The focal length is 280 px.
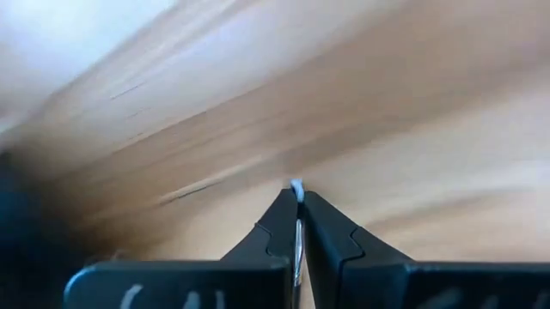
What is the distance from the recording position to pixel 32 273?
122 mm

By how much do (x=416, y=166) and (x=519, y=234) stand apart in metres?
0.055

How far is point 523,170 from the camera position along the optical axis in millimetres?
96

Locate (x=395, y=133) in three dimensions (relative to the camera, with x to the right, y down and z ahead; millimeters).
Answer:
(40, -8, 93)

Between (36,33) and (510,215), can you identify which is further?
(510,215)

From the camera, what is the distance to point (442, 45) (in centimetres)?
7.9

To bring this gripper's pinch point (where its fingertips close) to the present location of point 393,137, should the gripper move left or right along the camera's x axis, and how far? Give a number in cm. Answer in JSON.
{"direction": "right", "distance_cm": 2.9}

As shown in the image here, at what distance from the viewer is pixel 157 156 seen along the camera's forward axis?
4.05 inches

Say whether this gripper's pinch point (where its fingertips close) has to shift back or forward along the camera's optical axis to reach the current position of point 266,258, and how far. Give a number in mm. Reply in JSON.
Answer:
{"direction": "back", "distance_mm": 52}

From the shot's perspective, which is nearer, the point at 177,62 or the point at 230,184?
the point at 177,62

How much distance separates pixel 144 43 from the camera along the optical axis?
8.4 cm

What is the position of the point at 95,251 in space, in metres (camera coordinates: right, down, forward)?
(-0.085, 0.044, 0.129)

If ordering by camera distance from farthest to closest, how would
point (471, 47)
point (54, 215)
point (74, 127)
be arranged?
point (54, 215), point (74, 127), point (471, 47)

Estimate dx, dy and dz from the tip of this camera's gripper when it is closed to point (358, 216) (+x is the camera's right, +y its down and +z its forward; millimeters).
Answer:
(22, 4, 0)

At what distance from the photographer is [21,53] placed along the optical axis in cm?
8.8

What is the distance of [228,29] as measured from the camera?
81mm

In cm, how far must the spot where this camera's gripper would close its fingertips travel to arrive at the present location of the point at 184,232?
5.3

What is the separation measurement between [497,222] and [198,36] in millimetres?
128

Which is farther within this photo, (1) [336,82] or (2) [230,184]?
(2) [230,184]

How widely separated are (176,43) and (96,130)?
0.045 metres

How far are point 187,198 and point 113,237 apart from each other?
0.045 metres

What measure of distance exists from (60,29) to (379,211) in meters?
0.124

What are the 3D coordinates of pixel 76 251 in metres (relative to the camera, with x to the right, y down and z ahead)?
(-0.094, 0.044, 0.130)

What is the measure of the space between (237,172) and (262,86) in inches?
1.34

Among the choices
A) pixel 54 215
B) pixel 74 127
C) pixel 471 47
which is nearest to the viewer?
pixel 471 47

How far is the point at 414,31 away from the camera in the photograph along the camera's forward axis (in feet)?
0.257

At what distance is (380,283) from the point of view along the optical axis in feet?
0.148
